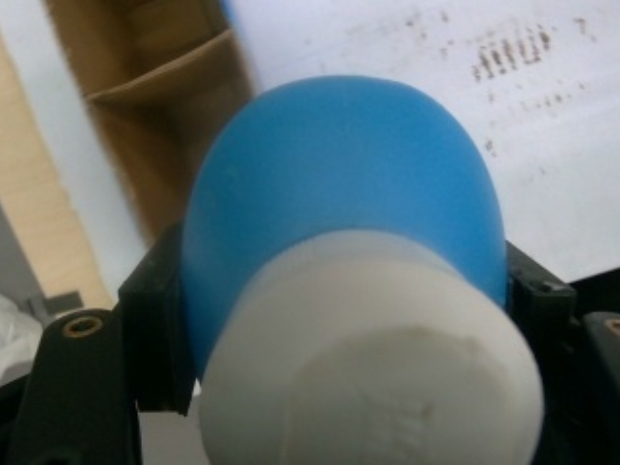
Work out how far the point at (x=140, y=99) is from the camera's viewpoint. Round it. approximately 30cm
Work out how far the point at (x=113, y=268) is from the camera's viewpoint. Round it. approximately 44cm
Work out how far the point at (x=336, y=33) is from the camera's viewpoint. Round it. approximately 39cm
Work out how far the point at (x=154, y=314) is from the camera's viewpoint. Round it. approximately 7cm
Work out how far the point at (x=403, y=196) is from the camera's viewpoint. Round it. approximately 7cm
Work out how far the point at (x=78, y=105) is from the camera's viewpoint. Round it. approximately 41cm
